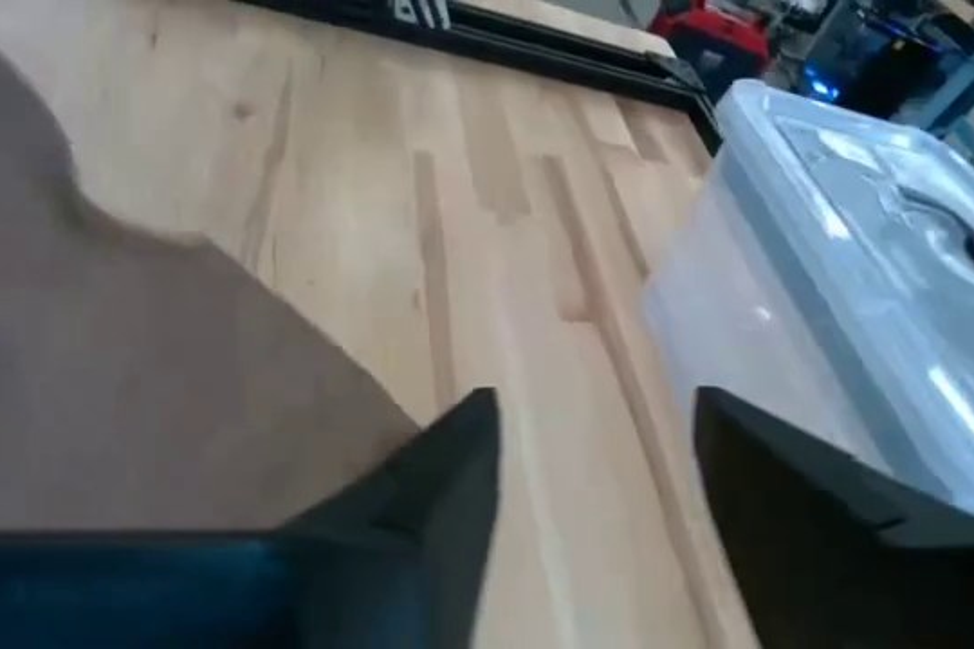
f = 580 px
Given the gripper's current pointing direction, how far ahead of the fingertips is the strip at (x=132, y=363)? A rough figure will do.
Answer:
About 0.15m.
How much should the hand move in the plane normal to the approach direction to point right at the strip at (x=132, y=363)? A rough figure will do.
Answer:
Left by 0.20m; down by 0.06m.
